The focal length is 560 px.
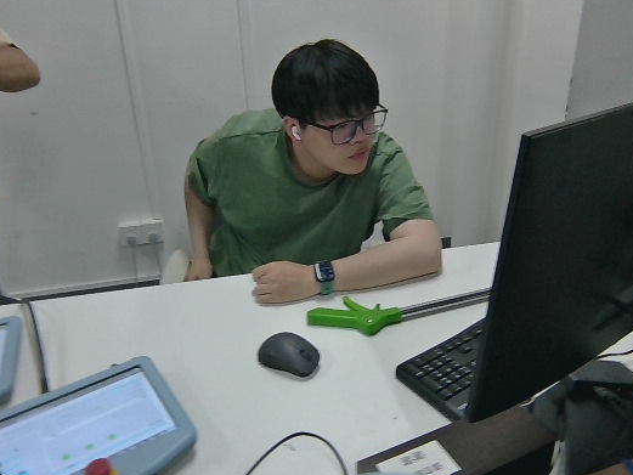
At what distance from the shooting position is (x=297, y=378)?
2.851 ft

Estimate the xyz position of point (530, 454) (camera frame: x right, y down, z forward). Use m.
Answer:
(0.246, 0.251, 0.635)

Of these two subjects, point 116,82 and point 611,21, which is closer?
point 611,21

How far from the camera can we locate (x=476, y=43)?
2001 mm

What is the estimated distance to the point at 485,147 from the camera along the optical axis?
2.185m

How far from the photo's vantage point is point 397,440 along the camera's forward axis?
0.748 m

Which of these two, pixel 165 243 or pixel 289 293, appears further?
pixel 165 243

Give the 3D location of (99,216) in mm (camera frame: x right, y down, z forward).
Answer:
(-868, -82, 2290)

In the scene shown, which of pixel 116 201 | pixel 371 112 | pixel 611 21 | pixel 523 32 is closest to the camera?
pixel 371 112

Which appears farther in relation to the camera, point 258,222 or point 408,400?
point 258,222

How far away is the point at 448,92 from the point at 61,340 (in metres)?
1.843

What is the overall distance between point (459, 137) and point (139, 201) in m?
1.316

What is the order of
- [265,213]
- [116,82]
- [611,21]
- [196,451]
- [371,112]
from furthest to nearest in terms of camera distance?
[116,82] > [611,21] > [265,213] > [371,112] > [196,451]

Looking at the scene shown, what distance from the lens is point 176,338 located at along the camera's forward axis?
0.978 m

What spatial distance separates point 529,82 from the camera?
6.273 ft

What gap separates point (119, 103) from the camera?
2.135 m

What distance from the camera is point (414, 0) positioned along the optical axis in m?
2.189

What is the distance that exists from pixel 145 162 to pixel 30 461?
1.662 m

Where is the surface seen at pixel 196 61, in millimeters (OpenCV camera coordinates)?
(-448, -658, 2127)

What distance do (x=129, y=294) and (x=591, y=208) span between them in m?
0.872

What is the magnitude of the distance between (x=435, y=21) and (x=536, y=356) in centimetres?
193.8

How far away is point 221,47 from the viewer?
2126 millimetres
